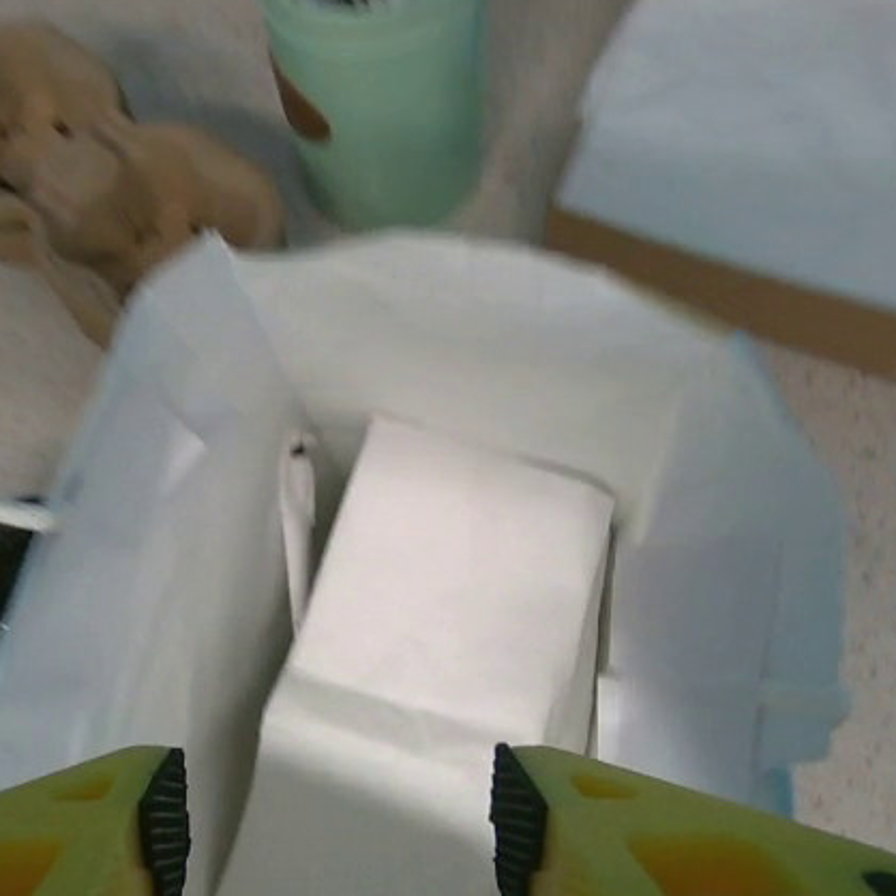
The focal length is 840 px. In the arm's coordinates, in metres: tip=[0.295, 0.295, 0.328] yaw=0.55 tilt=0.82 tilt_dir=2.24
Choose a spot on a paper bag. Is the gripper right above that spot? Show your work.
Paper bag: pixel (148, 616)
Spot straight below the gripper: (414, 782)
Offset right in the picture ≈ -0.065 m
Offset up in the picture ≈ 0.042 m
Picture right, in the arm's axes = (cos(yaw), sin(yaw)) = (cos(0.55), sin(0.55)) = (0.853, 0.523)
Picture up, in the arm's axes = (-sin(yaw), cos(yaw)) = (-0.523, 0.853)
Move = offset right × picture right + offset up × picture up = -0.065 × (0.853, 0.523) + 0.042 × (-0.523, 0.853) = (-0.077, 0.002) m
Goal = tip + move = (0.295, 0.295) + (-0.077, 0.002) = (0.218, 0.297) m
Distance to move = √((-0.077)² + 0.002²) = 0.077 m
Lined up (within 0.02 m)? 0.077 ≥ 0.02, so no
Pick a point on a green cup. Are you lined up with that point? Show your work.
Green cup: pixel (382, 86)
Spot straight below the gripper: (414, 782)
Offset right in the picture ≈ -0.002 m
Offset up in the picture ≈ 0.291 m
Picture right, in the arm's axes = (cos(yaw), sin(yaw)) = (cos(0.55), sin(0.55)) = (0.853, 0.523)
Picture up, in the arm's axes = (-sin(yaw), cos(yaw)) = (-0.523, 0.853)
Move = offset right × picture right + offset up × picture up = -0.002 × (0.853, 0.523) + 0.291 × (-0.523, 0.853) = (-0.154, 0.247) m
Goal = tip + move = (0.295, 0.295) + (-0.154, 0.247) = (0.141, 0.542) m
Distance to move = √((-0.154)² + 0.247²) = 0.291 m
Lined up (within 0.02 m)? 0.291 ≥ 0.02, so no
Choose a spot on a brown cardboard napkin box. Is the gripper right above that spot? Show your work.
Brown cardboard napkin box: pixel (888, 344)
Spot straight below the gripper: (414, 782)
Offset right in the picture ≈ 0.224 m
Offset up in the picture ≈ 0.189 m
Picture right, in the arm's axes = (cos(yaw), sin(yaw)) = (cos(0.55), sin(0.55)) = (0.853, 0.523)
Picture up, in the arm's axes = (-sin(yaw), cos(yaw)) = (-0.523, 0.853)
Move = offset right × picture right + offset up × picture up = 0.224 × (0.853, 0.523) + 0.189 × (-0.523, 0.853) = (0.092, 0.278) m
Goal = tip + move = (0.295, 0.295) + (0.092, 0.278) = (0.387, 0.573) m
Distance to move = √(0.092² + 0.278²) = 0.293 m
Lined up (within 0.02 m)? 0.293 ≥ 0.02, so no
